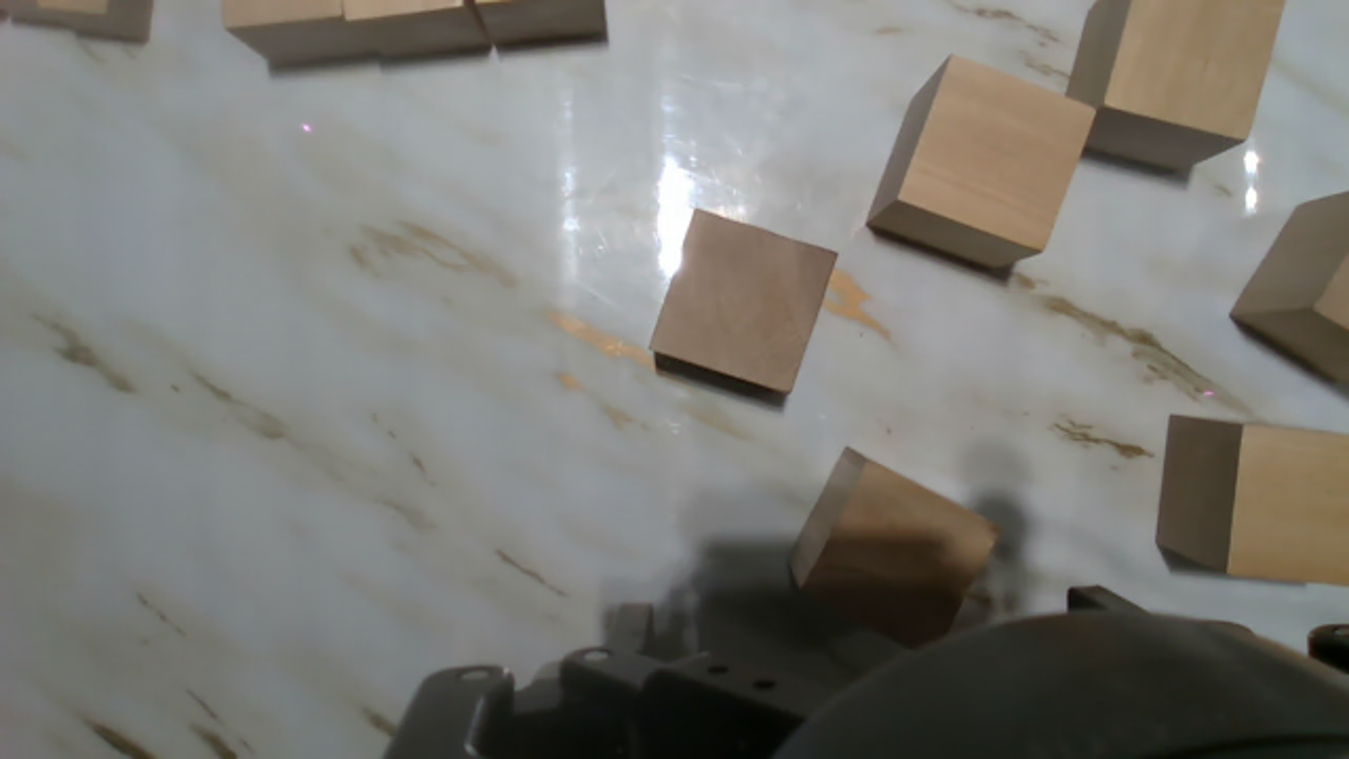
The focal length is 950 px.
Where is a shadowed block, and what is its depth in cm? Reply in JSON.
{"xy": [892, 549], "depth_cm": 36.7}
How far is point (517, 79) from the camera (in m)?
0.424
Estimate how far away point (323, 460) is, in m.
0.427
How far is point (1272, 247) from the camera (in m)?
0.420
